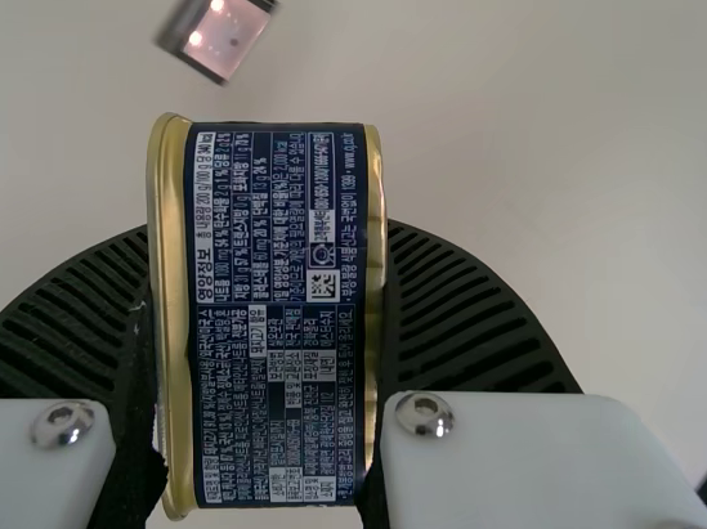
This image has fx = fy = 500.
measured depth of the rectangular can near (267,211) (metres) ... 0.10
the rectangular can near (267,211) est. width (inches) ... 2
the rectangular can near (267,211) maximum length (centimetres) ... 8
